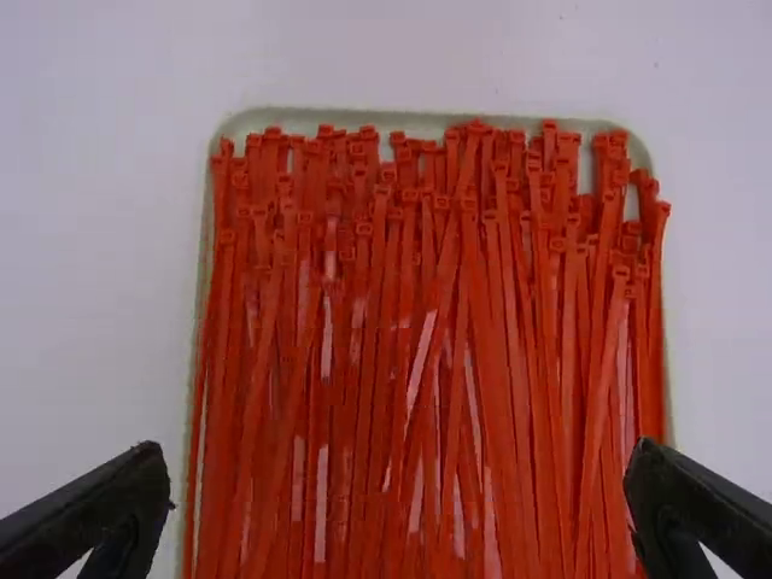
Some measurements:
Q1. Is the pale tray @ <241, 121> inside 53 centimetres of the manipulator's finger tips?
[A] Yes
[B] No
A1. A

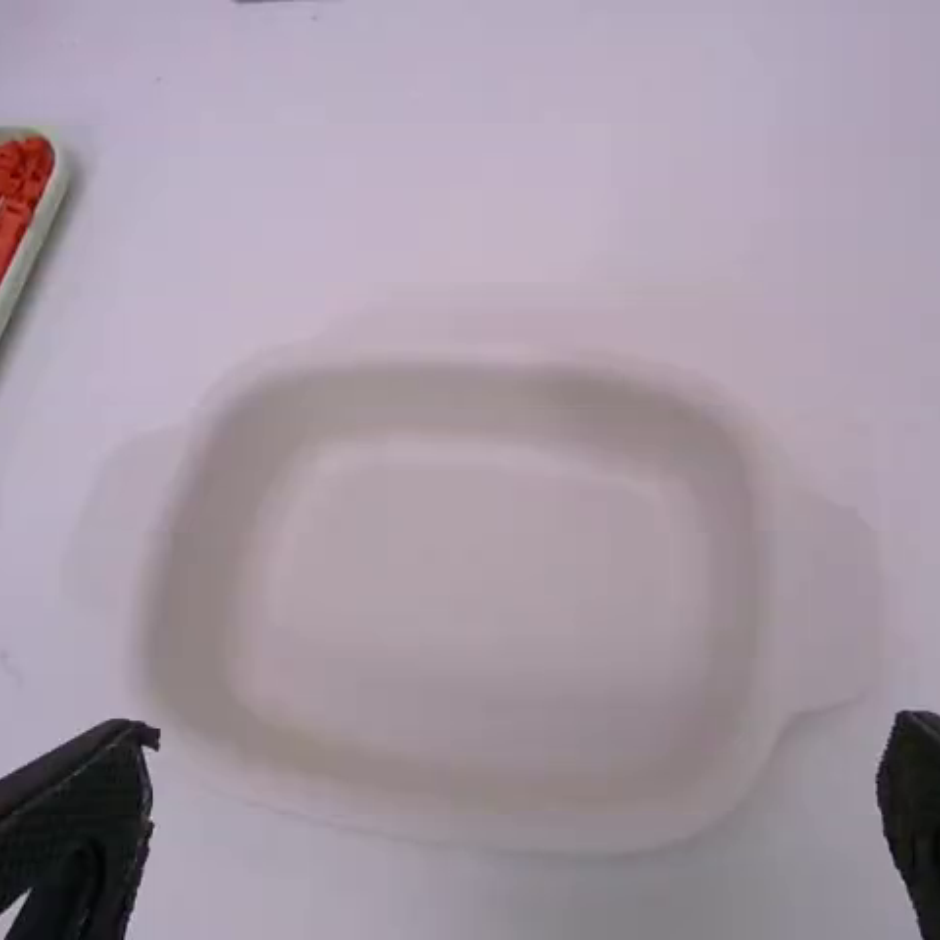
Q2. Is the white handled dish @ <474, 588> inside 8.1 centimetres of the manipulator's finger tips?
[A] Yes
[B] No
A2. B

